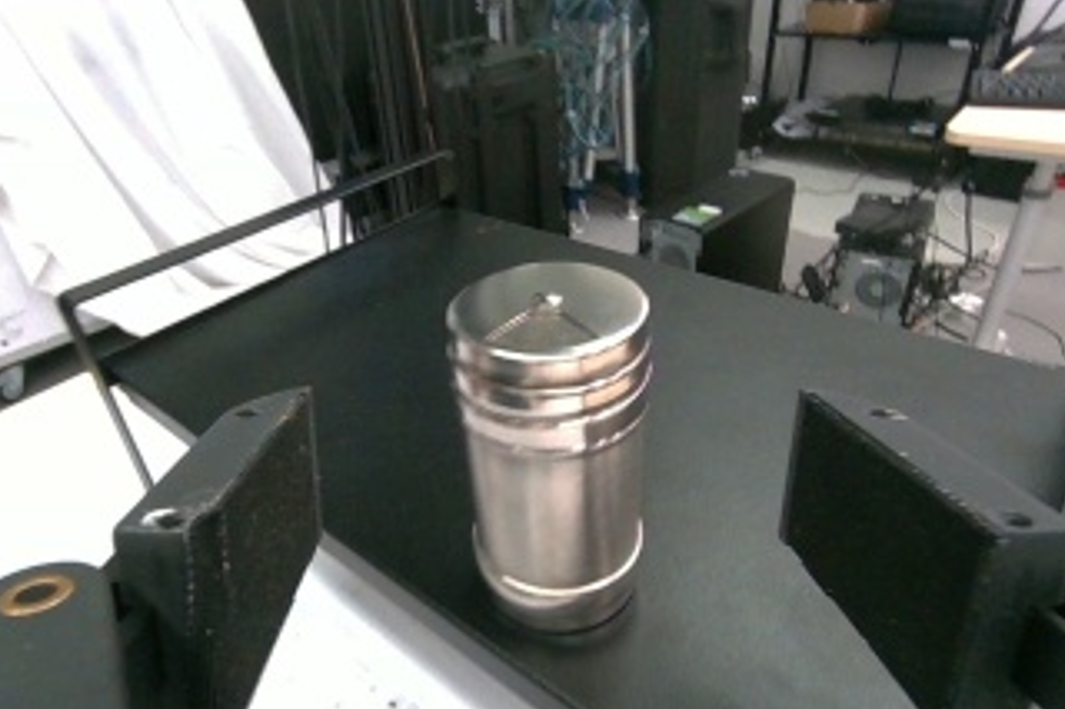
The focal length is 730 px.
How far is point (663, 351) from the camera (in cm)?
27.5
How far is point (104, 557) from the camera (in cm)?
41.6
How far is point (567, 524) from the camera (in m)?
0.154
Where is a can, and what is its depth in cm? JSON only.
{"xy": [547, 451], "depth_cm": 14.3}
